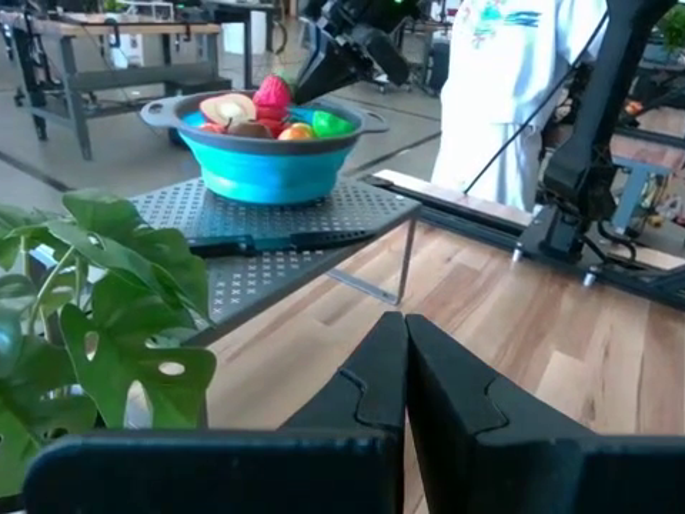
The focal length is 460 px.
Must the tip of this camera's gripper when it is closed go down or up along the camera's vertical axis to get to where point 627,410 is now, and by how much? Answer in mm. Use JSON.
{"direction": "down", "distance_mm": 132}

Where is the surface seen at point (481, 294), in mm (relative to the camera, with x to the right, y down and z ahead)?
(185, 50, 608)

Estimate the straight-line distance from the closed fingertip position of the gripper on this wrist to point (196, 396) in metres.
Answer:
0.172

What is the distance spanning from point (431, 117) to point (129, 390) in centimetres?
491.4

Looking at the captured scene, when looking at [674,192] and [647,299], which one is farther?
[674,192]

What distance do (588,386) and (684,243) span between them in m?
2.896

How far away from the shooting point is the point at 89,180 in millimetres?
2867

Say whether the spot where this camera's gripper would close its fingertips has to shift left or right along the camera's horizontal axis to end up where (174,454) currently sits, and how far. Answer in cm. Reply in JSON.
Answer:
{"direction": "left", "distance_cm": 2.6}

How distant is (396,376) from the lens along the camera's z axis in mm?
73

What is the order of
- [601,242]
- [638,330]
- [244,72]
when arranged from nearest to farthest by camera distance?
[638,330] → [601,242] → [244,72]

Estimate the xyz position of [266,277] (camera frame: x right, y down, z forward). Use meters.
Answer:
(-0.058, 0.016, 0.357)

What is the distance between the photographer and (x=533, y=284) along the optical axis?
25.19 inches

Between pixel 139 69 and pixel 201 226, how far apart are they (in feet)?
11.494

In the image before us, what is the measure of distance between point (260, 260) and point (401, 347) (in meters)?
0.307

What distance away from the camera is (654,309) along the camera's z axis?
23.95 inches

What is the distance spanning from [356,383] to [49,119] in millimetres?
3939

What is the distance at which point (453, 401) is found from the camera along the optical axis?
6.5 cm

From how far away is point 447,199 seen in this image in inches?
33.51

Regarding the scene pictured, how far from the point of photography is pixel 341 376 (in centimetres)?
7.3

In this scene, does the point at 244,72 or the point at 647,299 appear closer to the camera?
the point at 647,299

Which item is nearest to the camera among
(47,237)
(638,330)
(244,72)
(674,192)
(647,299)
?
(47,237)

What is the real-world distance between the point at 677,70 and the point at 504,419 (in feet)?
7.624

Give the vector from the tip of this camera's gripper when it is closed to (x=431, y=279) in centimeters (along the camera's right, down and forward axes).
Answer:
(11.0, 1.1, 52.6)

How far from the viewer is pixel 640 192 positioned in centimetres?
149.3

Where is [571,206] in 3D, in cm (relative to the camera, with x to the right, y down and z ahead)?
(32.5, -7.2, 64.2)

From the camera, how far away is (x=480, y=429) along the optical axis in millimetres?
58

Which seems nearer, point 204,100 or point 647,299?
point 204,100
